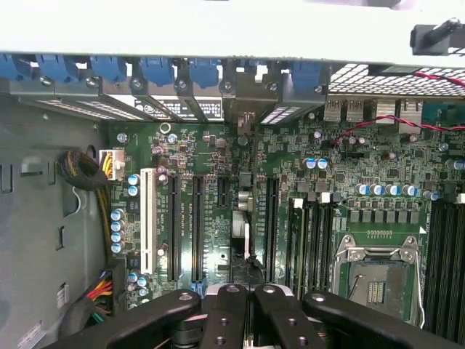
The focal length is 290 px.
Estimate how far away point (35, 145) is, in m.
0.156
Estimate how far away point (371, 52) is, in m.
0.087
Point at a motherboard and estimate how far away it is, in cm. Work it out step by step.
Position in the image: (318, 201)
Edge pixels: (112, 197), (430, 216)
Apparent size = sqrt((430 - 112)^2 + (216 - 197)^2) = 319 px
Physical size: about 27.4 cm
Distance from the camera = focal length * physical size / apparent size = 290 * 27.4 / 319 = 24.9 cm
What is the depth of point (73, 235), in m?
0.199
